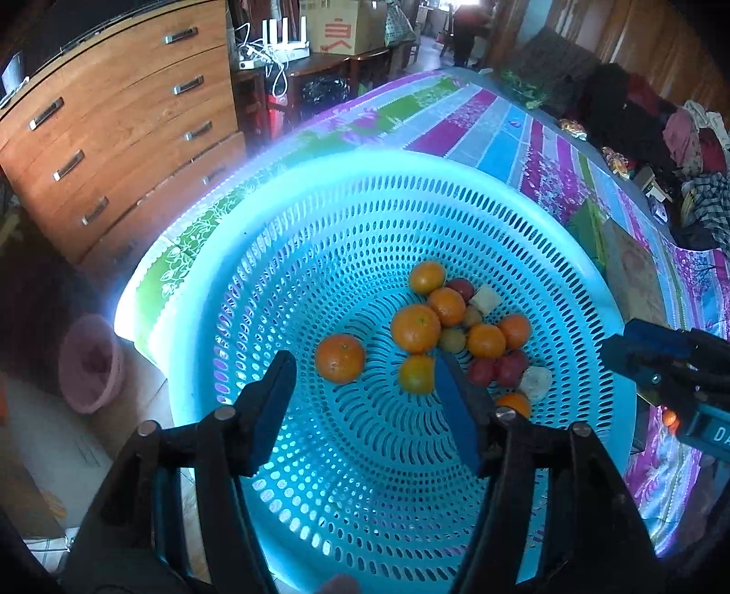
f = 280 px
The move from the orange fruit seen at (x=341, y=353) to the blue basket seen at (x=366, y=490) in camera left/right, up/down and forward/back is 1.9 centimeters to the right, 10.5 centimeters down and 3.2 centimeters back.
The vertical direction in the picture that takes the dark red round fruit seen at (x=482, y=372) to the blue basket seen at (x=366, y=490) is down.
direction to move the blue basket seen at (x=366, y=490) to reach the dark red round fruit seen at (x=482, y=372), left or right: right
